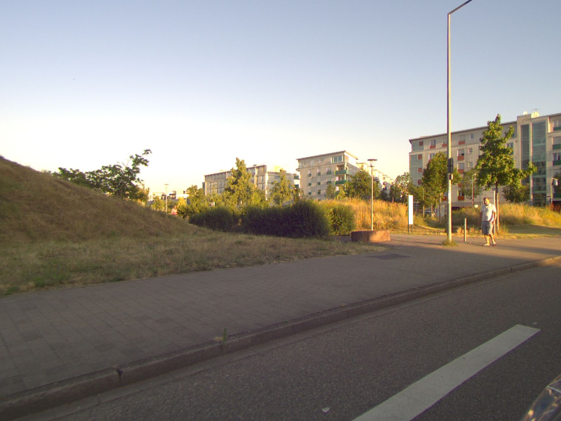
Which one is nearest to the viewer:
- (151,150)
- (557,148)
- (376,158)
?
(151,150)

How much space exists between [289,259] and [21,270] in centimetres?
559

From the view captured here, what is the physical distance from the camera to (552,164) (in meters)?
69.4

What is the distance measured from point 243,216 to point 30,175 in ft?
34.4

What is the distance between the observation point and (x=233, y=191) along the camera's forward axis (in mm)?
39326

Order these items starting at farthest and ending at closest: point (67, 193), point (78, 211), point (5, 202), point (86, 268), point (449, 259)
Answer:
point (67, 193) → point (78, 211) → point (5, 202) → point (449, 259) → point (86, 268)

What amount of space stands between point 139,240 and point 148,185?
47.7m

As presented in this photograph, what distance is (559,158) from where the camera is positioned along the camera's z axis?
6858 centimetres

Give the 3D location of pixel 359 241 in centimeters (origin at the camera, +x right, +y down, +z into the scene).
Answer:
(289, 110, 1389)

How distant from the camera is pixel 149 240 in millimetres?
12827

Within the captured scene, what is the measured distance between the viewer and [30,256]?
341 inches

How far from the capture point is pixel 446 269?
8.13 m

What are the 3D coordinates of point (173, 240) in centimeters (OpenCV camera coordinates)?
(-355, 94, 1205)

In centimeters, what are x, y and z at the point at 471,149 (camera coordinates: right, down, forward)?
(4029, -1249, 8033)

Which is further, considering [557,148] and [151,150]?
[557,148]

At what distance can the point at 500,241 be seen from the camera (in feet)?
50.0

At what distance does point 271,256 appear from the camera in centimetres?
932

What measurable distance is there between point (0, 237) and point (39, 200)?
336 cm

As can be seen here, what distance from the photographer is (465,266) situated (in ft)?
28.0

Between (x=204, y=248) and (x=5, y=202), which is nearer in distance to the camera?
(x=204, y=248)

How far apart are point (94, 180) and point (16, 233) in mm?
11131

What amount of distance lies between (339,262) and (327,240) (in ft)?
16.5

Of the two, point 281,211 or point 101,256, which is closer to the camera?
point 101,256
